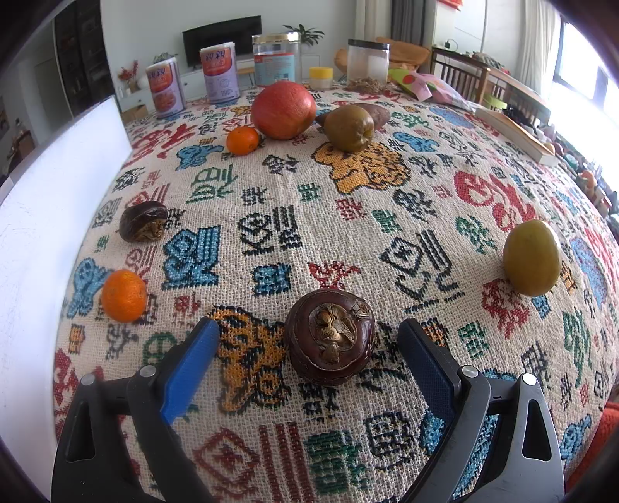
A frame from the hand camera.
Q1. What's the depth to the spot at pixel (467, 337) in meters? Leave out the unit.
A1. 0.108

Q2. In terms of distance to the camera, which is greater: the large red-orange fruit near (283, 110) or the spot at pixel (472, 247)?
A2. large red-orange fruit near (283, 110)

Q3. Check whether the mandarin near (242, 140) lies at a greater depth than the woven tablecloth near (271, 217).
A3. yes

